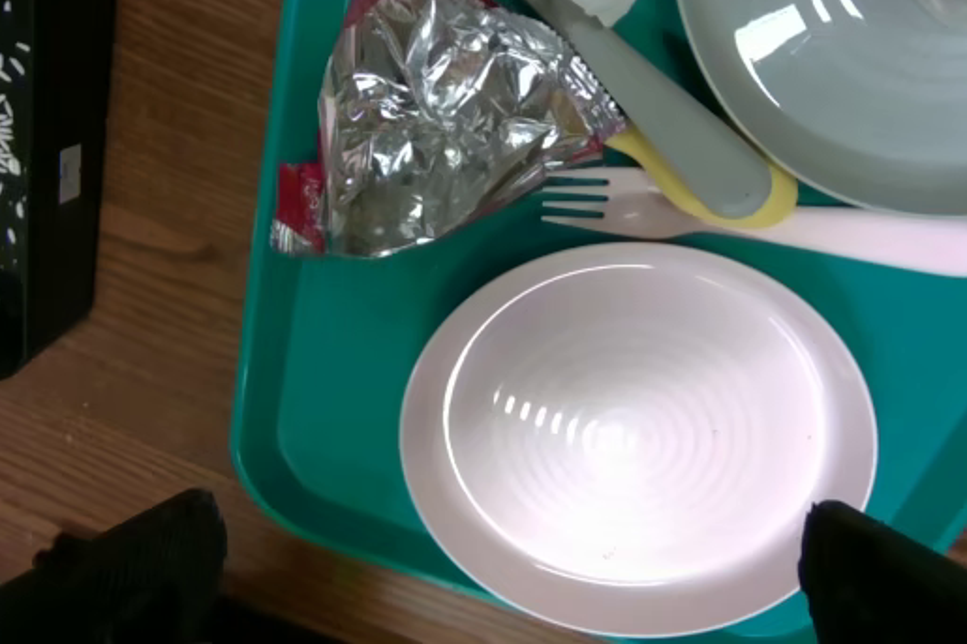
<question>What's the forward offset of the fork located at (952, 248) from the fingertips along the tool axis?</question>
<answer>Something like 12cm.</answer>
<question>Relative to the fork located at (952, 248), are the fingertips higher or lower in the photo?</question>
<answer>The fingertips are lower in the photo.</answer>
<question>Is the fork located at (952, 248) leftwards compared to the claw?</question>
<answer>Nope.</answer>
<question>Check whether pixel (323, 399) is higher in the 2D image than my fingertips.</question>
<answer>Yep.</answer>
